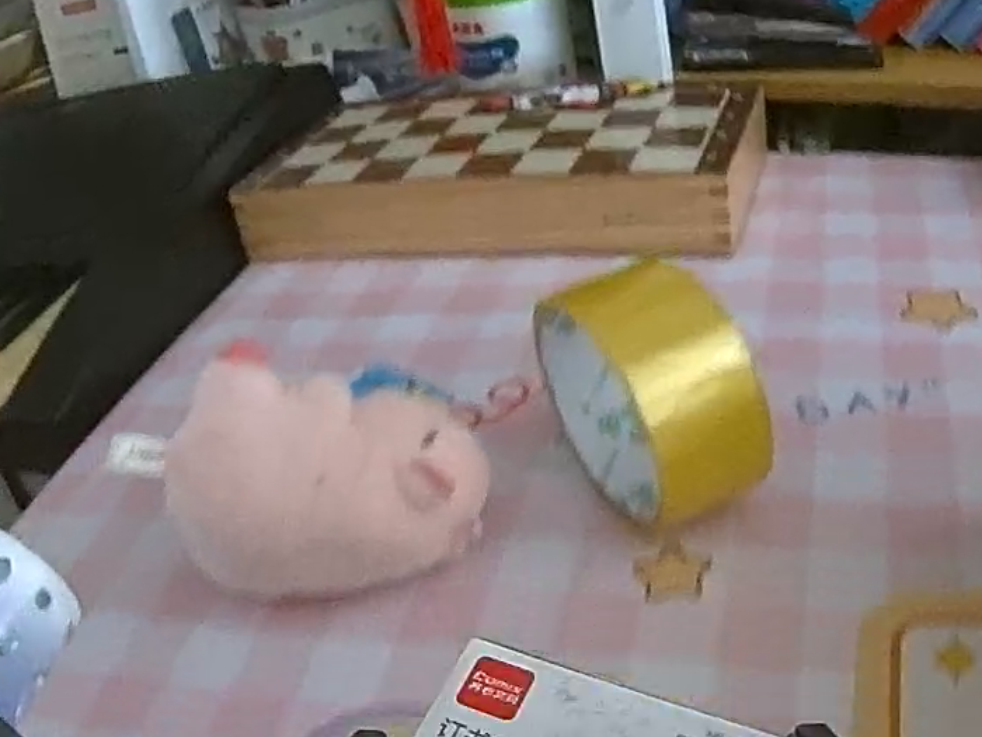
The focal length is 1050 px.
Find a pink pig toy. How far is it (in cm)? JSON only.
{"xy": [306, 486], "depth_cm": 32.2}
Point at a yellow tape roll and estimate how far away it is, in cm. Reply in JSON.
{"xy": [648, 372], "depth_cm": 31.8}
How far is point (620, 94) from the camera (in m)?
0.589
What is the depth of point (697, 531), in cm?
36.4
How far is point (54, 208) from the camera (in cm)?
61.0
